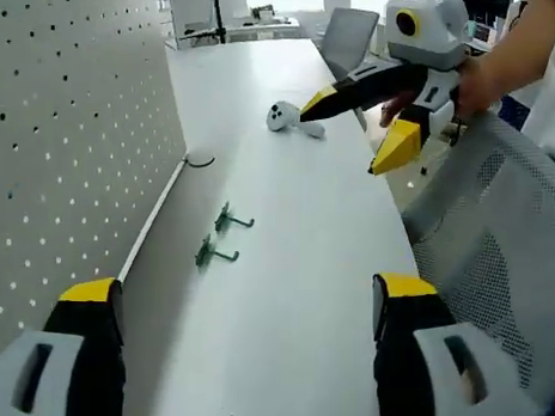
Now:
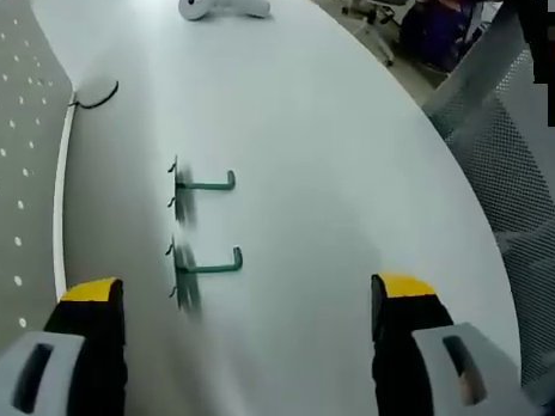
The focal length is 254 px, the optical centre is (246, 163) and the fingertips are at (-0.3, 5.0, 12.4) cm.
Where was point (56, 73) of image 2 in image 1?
[175, 127]
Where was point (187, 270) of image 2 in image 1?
[209, 251]
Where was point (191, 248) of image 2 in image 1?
[217, 244]
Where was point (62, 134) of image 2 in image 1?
[172, 174]
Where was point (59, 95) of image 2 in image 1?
[173, 146]
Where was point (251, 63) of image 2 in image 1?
[295, 168]
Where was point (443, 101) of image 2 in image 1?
[417, 208]
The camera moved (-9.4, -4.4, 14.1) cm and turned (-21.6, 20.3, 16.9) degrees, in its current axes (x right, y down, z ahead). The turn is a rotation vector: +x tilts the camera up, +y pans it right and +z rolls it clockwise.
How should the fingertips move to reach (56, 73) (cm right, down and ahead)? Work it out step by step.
Same point in image 1: (175, 127)
Lens distortion: too large to triangulate
Depth by eye ~ 19.6 cm
Right of the camera ~ -19.7 cm
Down from the camera ~ -9.3 cm
From the fingertips = (right, down, depth) - fingertips = (-19.7, -9.3, 19.6) - (-0.3, 5.0, 12.4) = (-19.4, -14.3, 7.2) cm
Between the fingers? no
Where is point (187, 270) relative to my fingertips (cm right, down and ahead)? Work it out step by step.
Same point in image 1: (209, 251)
Lens distortion: small
With the camera's turn undone = (209, 251) rotated by (21.6, -20.3, -16.9) degrees = (130, 177)
Shift in y = 177 - 270 = -93 px
Pixels from centre = 177 - 163 = 14 px
Depth = (focal length * move down - pixels from centre * move ahead) / shift = (254 * (-4.4) - 14 * 14.1) / (-93) = (-1117.6 - 197.4) / (-93) = -1315 / (-93) = 14.1 cm
Right of the camera ~ -3.6 cm
Down from the camera ~ 6.6 cm
From the fingertips = (right, down, depth) - fingertips = (-3.6, 6.6, 14.1) - (-0.3, 5.0, 12.4) = (-3.3, 1.6, 1.7) cm
Between the fingers? no
